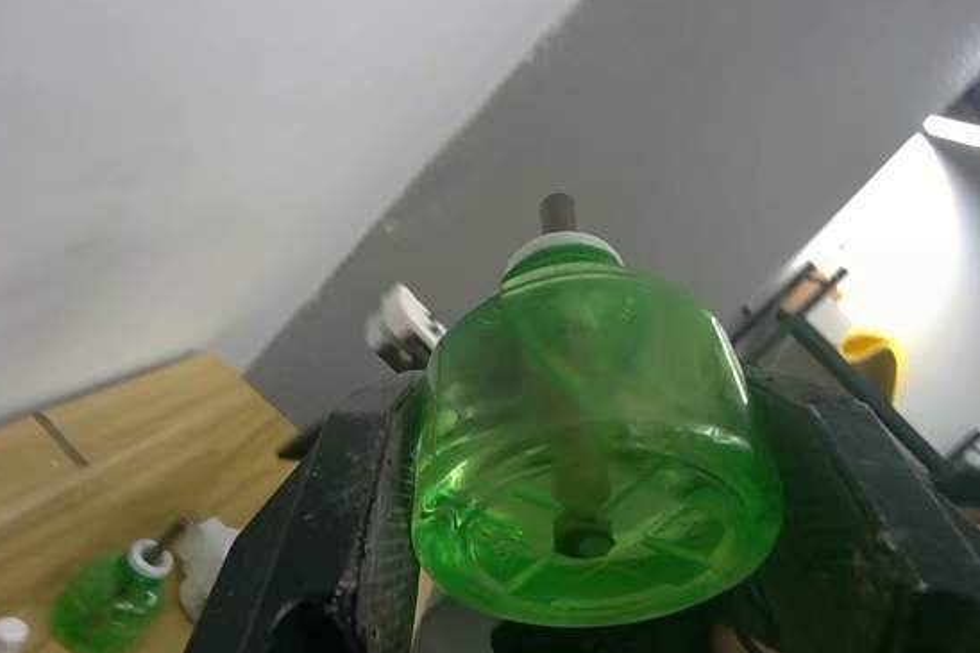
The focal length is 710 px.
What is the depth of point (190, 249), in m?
0.446
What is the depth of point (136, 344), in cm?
49.0
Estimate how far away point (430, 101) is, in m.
0.619
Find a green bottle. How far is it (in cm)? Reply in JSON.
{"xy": [599, 485], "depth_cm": 8.2}
